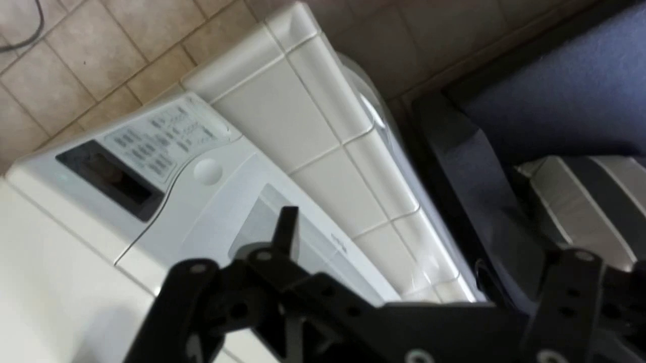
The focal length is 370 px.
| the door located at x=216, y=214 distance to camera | 382 mm. |
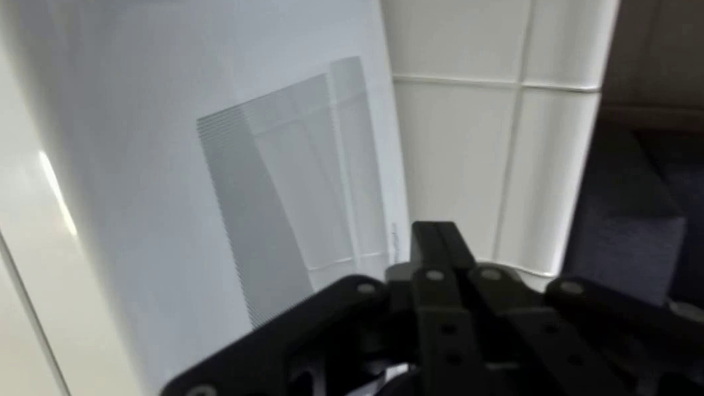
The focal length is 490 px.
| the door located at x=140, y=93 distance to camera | 155 mm. |
